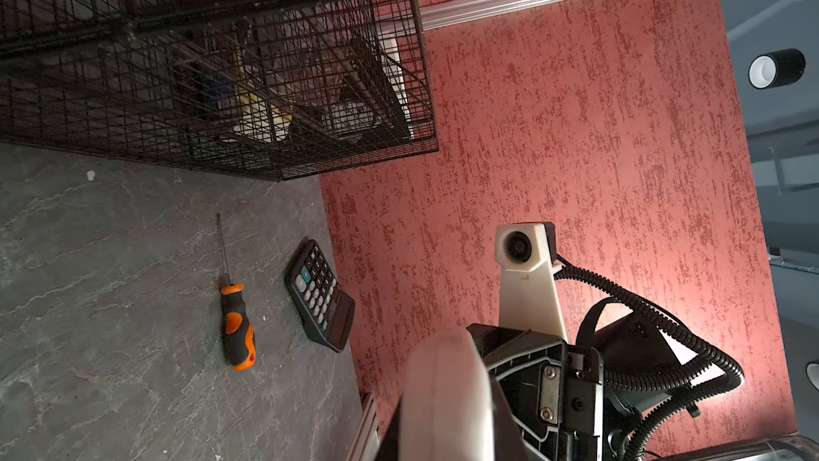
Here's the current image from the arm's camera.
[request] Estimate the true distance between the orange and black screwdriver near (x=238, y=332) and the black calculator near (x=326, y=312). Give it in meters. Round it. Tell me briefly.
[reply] Somewhere around 0.21 meters.
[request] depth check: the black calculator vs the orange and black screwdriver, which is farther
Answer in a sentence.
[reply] That's the black calculator.
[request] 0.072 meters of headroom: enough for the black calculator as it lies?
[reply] yep
